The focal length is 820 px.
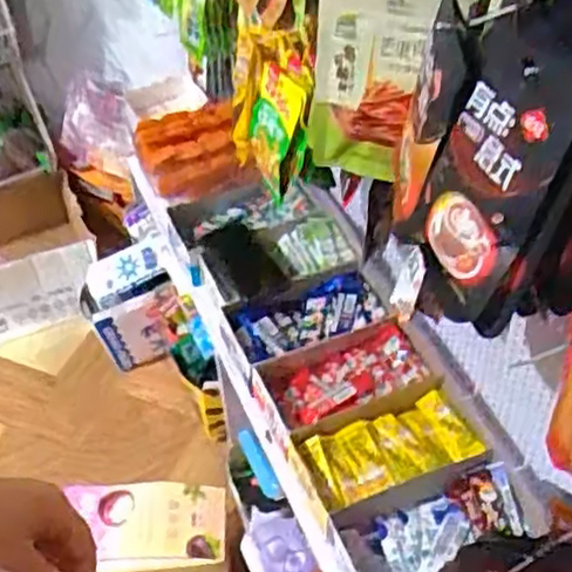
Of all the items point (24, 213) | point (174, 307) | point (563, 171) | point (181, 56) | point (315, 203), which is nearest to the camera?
point (563, 171)

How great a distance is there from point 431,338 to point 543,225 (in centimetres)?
64.2

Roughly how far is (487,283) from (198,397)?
1.001m

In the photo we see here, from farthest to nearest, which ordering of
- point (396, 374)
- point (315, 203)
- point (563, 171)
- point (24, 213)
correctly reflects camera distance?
point (24, 213)
point (315, 203)
point (396, 374)
point (563, 171)

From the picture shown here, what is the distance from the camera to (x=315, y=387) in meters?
1.102

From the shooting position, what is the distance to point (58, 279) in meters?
1.563

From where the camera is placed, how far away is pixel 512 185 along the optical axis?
1.511 feet

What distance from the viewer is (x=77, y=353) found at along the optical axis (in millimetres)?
1511

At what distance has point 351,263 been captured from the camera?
3.975 ft

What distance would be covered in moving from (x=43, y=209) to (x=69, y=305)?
11.72 inches

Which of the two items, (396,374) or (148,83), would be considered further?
(148,83)

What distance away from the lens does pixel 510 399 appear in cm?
103.9

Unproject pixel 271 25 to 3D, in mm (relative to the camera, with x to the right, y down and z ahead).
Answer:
(-16, -287, 917)

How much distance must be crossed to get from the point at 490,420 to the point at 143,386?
67.6cm

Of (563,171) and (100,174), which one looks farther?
(100,174)

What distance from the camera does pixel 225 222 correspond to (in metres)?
1.300

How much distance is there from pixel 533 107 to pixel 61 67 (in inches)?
53.10

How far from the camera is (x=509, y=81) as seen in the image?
1.536 feet

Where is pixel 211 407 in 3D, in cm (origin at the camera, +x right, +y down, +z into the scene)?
(-12.8, 20.9, 141.1)

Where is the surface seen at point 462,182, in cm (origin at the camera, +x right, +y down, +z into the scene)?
(10.8, -6.4, 50.7)

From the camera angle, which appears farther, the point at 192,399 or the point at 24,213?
the point at 24,213

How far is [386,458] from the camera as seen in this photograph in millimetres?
1022

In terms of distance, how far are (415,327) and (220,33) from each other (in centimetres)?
47.4
